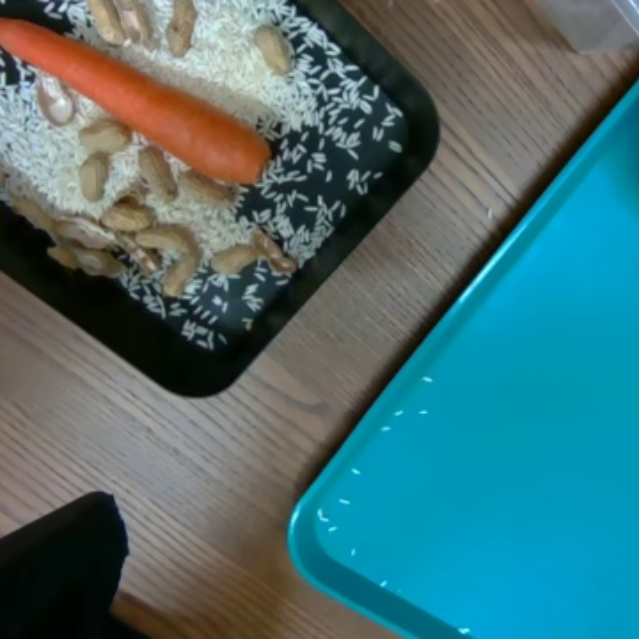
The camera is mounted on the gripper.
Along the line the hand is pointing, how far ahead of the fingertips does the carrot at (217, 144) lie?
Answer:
197 millimetres.
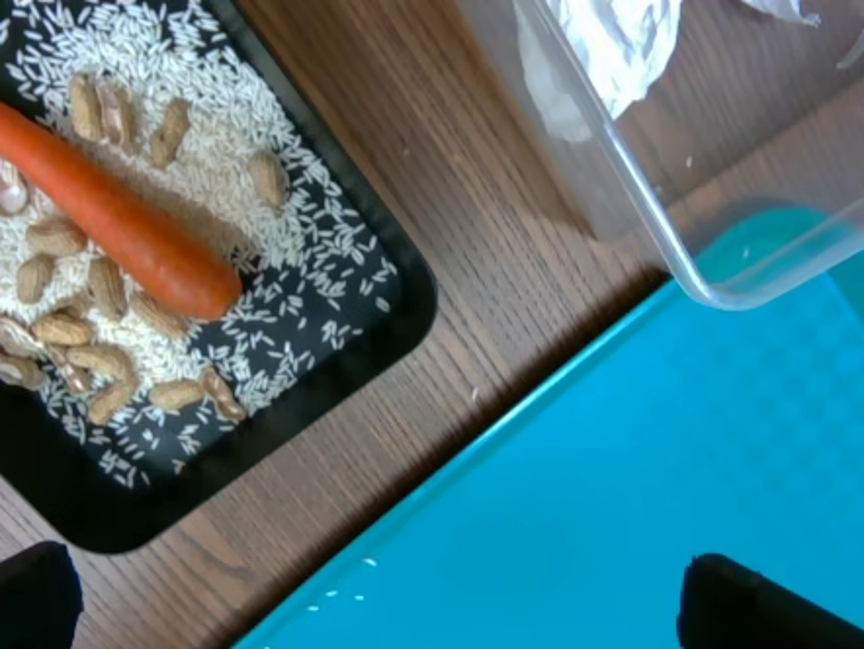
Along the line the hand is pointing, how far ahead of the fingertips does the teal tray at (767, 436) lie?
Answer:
190 millimetres.
